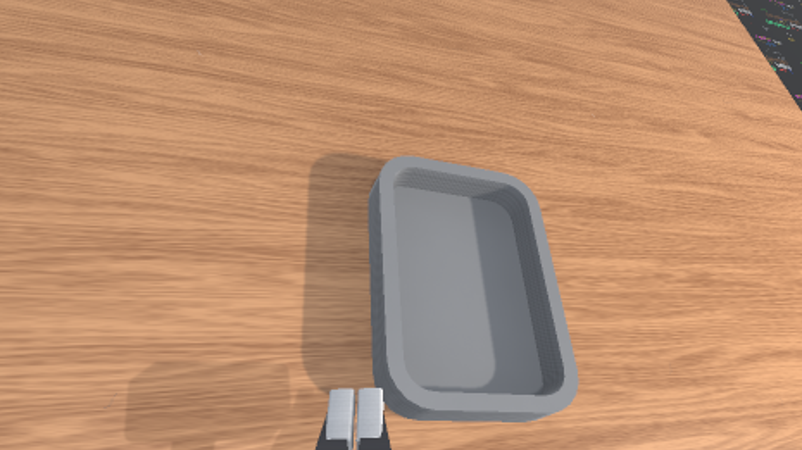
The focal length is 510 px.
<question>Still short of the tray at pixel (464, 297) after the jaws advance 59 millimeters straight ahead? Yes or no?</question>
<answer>yes</answer>
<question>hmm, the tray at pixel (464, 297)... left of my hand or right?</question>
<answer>right</answer>
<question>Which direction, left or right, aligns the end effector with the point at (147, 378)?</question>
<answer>left</answer>
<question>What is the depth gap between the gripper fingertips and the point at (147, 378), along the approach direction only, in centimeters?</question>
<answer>4.9</answer>
